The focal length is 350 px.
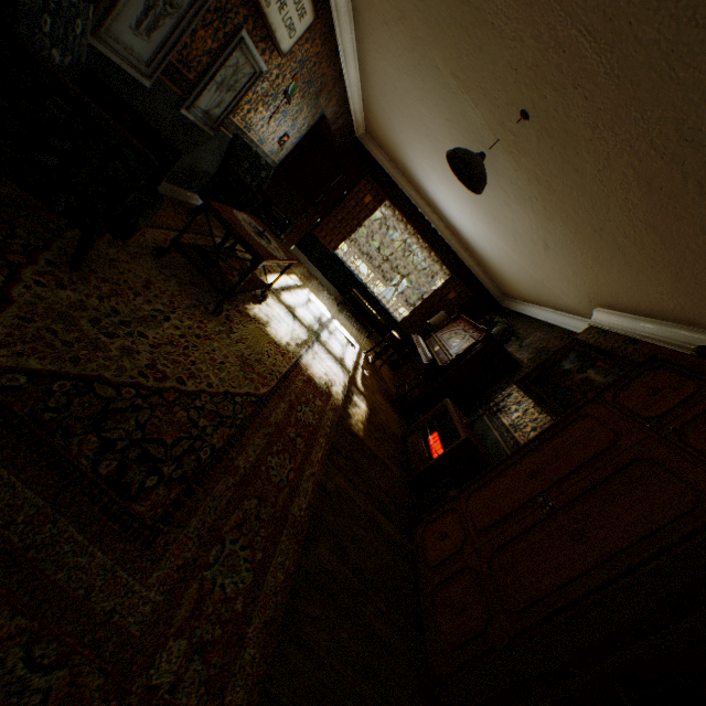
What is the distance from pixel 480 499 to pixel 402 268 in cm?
7806

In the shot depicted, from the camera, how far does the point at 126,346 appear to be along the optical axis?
6.85ft

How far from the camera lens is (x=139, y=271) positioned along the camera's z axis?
278 cm

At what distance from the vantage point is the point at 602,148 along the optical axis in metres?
2.61

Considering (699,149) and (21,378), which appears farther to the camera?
(699,149)

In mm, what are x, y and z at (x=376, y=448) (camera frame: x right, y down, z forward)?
(280, 1128, 4172)

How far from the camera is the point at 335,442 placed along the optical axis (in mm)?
3443

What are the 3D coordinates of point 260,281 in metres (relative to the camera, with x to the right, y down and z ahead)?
(-1.11, -0.86, 4.26)

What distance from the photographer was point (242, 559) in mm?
1716

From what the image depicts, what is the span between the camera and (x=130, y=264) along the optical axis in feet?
9.04

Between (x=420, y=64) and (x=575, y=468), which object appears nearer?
(x=575, y=468)

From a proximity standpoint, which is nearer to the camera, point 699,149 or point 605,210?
point 699,149

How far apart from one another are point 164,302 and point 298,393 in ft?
4.65

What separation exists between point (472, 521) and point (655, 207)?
2.74 metres

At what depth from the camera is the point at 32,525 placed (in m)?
1.17

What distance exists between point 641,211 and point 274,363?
11.0ft

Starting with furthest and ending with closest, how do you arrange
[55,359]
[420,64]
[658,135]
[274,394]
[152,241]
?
[420,64]
[152,241]
[274,394]
[658,135]
[55,359]

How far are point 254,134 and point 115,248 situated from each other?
331 centimetres

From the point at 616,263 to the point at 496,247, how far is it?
10.1 ft

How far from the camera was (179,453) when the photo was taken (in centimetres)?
184

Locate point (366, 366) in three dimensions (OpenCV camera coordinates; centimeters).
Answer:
(26, 26, 666)

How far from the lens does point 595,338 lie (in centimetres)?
453

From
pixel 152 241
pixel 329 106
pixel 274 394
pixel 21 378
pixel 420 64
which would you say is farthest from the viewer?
pixel 329 106
